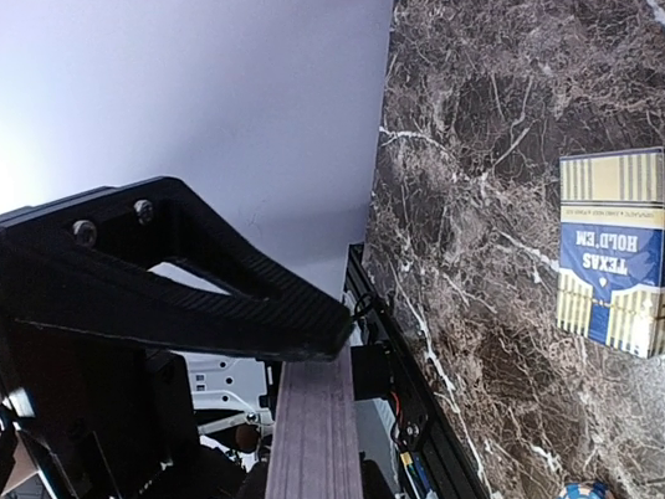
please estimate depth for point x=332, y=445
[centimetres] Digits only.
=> 7
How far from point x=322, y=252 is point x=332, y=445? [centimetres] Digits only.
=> 55
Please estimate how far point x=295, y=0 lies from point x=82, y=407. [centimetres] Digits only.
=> 48
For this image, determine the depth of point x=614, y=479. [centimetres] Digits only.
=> 17
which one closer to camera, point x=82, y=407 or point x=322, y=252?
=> point x=82, y=407
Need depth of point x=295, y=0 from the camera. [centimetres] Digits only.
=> 44
